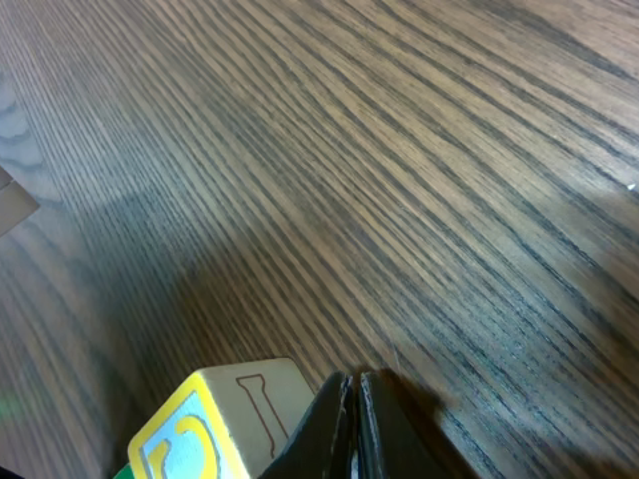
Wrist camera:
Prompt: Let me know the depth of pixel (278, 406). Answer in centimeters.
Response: About 9.8 centimeters

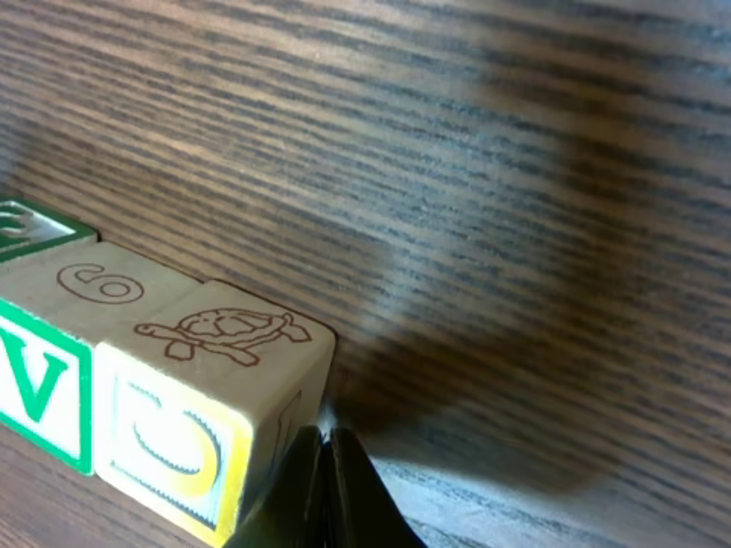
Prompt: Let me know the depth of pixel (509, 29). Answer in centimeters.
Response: About 7.1 centimeters

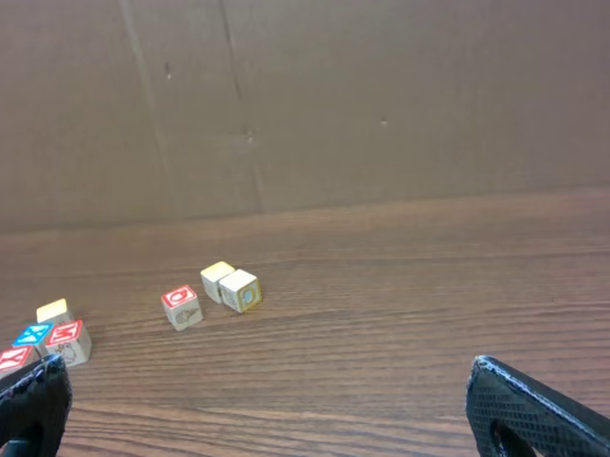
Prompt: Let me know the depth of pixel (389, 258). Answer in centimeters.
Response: About 48.5 centimeters

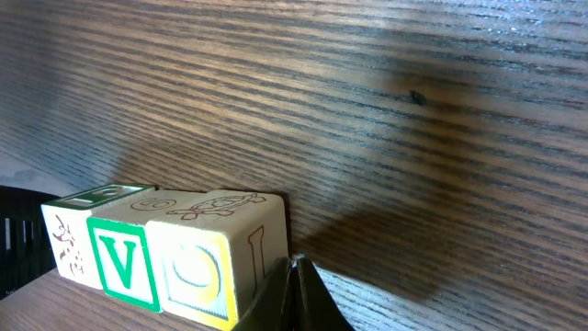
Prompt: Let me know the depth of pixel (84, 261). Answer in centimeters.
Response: About 10.7 centimeters

